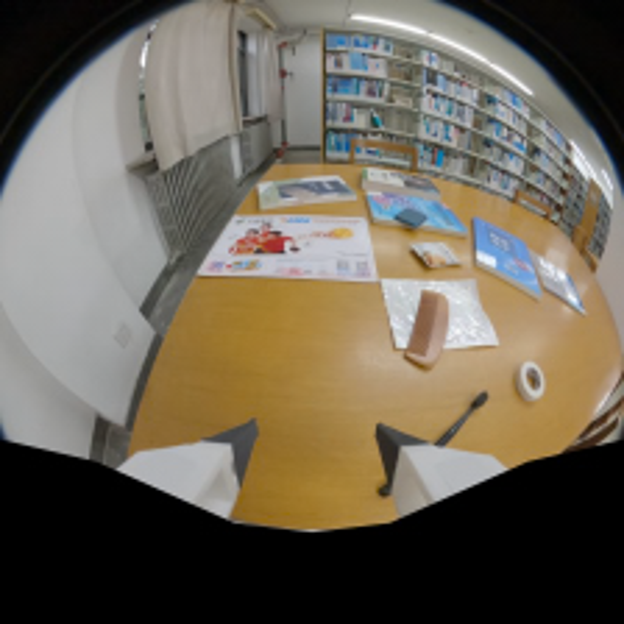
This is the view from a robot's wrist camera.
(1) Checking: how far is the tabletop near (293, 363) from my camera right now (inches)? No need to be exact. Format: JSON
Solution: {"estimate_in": 11}
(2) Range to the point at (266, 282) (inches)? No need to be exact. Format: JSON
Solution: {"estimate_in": 15}
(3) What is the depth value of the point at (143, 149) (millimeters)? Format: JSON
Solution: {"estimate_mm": 822}
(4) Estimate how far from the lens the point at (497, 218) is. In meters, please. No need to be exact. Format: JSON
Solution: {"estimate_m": 0.62}
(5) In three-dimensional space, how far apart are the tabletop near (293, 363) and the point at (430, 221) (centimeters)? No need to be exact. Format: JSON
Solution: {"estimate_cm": 47}
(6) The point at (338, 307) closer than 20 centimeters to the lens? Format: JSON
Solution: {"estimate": false}
